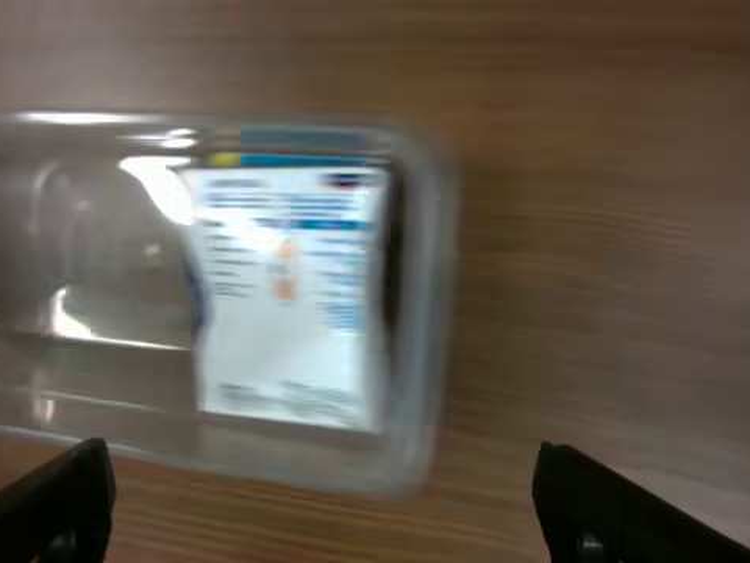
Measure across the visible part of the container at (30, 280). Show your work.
True size ≈ 21.0 cm
Edge pixels: (125, 454), (152, 116)
Size in the image = √((152 - 125)² + (454 - 116)²) = 339 px
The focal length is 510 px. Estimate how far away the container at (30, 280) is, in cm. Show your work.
Distance from the camera = focal length × true size / size in the image = 510 × 21.0 / 339 = 31.6 cm
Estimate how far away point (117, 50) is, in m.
0.277
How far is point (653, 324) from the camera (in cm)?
24.9
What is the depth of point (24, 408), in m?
0.334
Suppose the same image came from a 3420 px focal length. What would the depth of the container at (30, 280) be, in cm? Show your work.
Distance from the camera = focal length × true size / size in the image = 3420 × 21.0 / 339 = 211.9 cm
